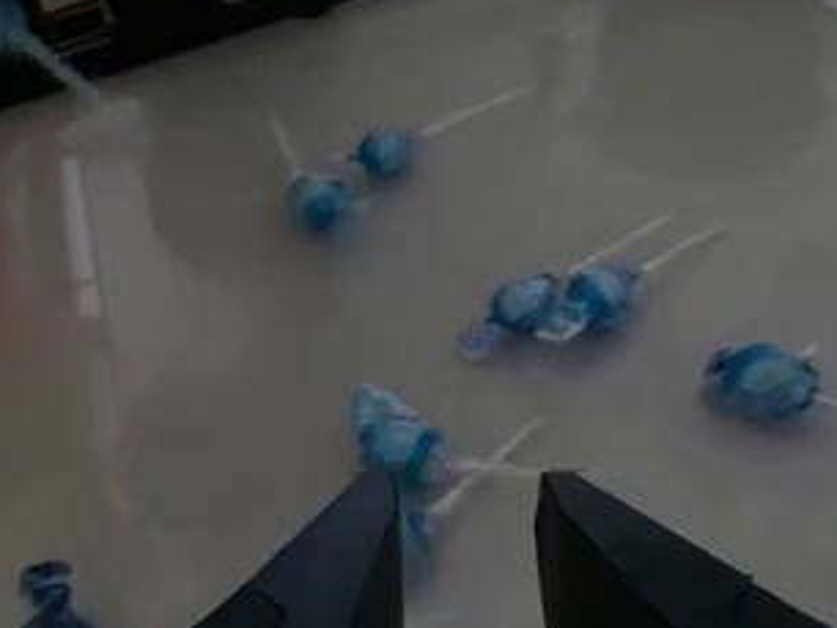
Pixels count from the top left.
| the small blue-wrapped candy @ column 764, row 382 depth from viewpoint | 0.25 m. |
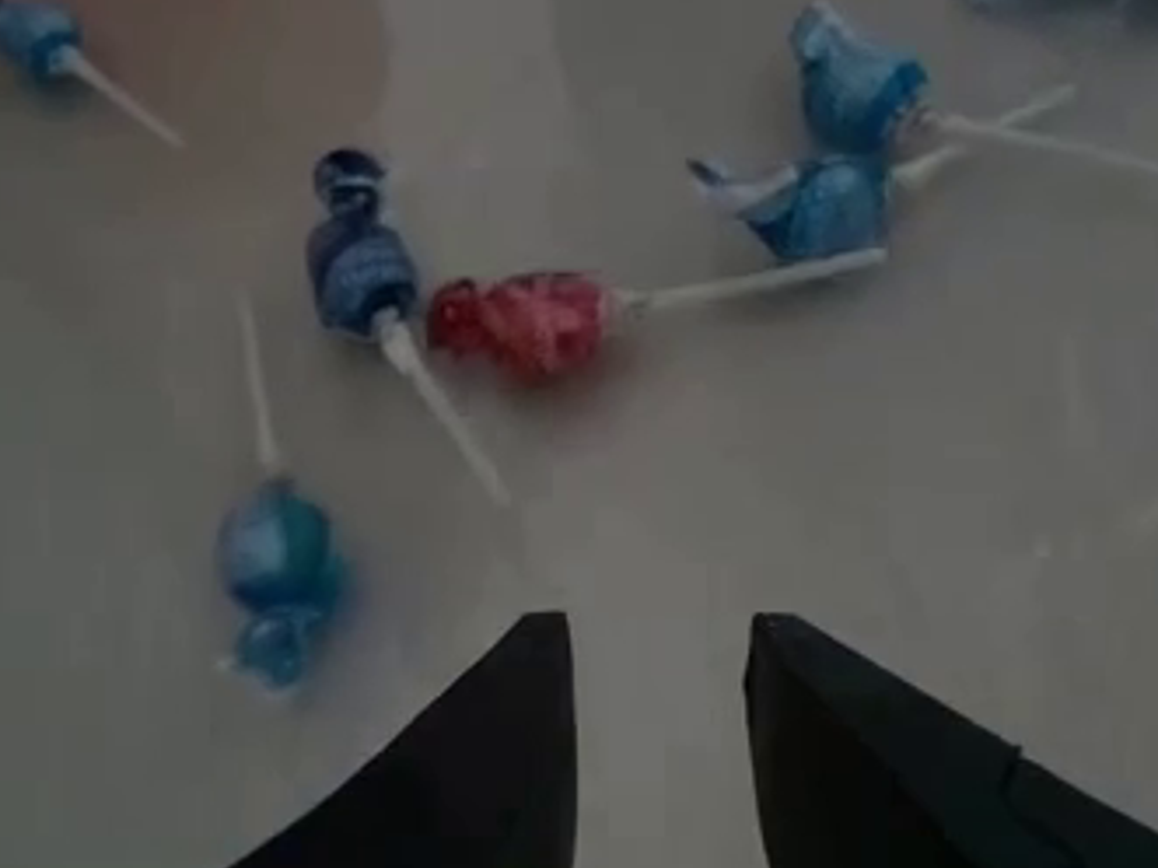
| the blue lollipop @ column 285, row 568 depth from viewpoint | 0.18 m. |
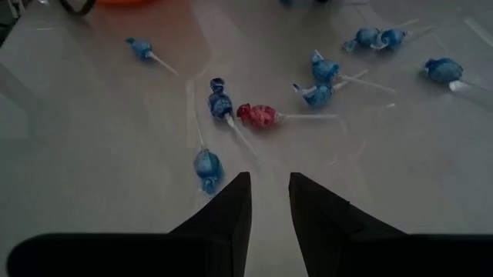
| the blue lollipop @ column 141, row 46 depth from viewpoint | 0.27 m. |
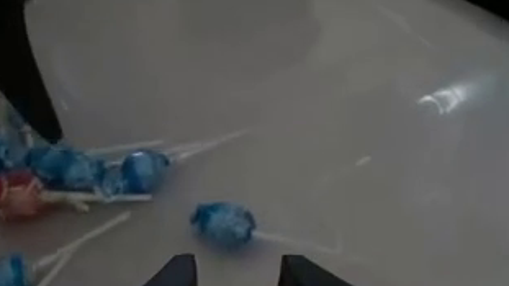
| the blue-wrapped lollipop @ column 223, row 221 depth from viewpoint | 0.24 m. |
